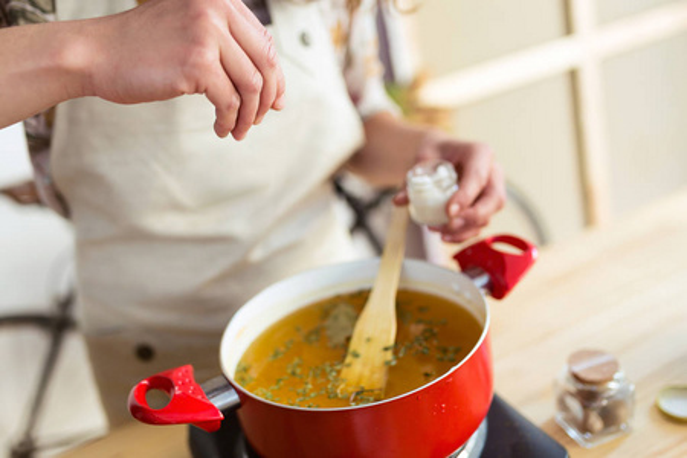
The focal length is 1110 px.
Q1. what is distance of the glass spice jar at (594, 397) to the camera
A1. 34 inches

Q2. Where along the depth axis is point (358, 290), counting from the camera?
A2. 37 inches

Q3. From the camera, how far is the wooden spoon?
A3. 34 inches

